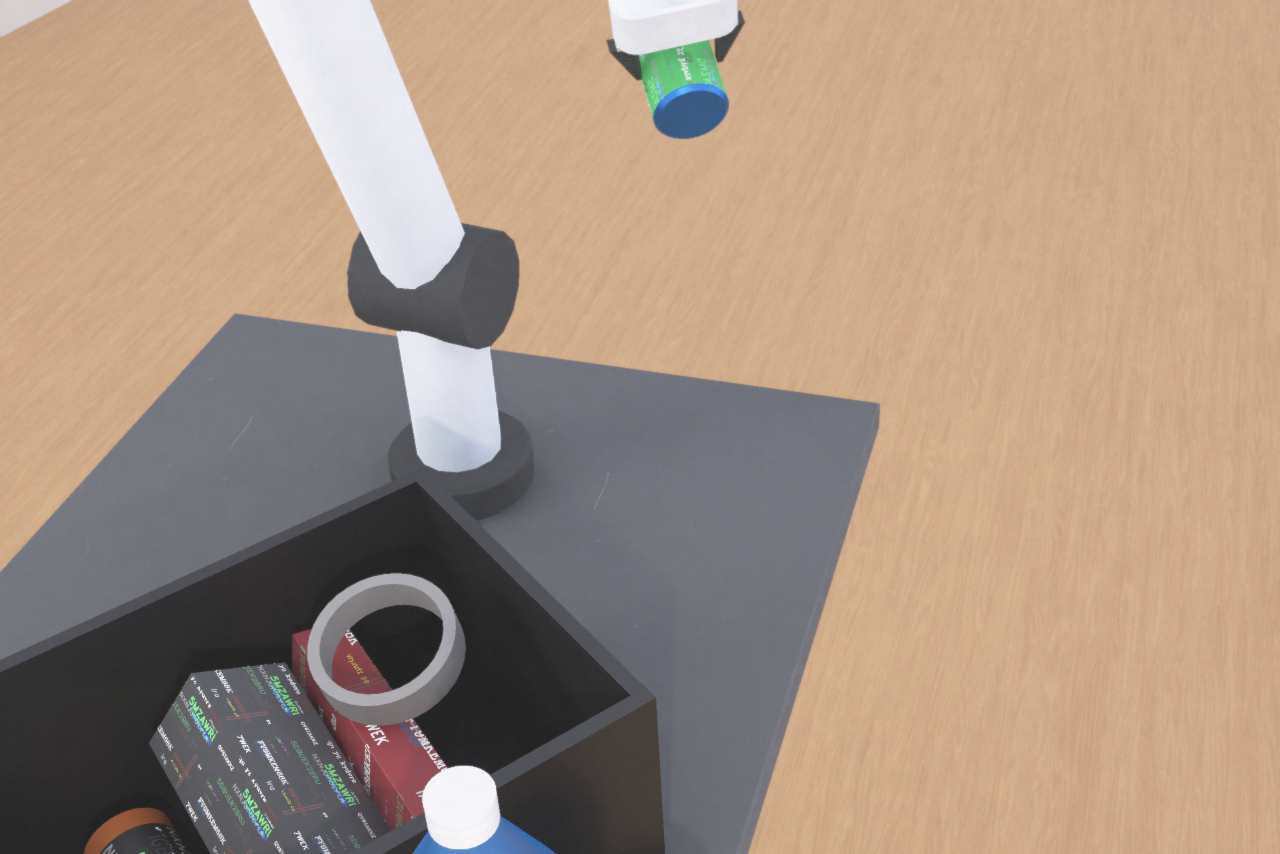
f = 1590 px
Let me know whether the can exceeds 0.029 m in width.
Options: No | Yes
Yes
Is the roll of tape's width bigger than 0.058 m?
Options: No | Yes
Yes
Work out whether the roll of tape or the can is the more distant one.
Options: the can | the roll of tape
the can
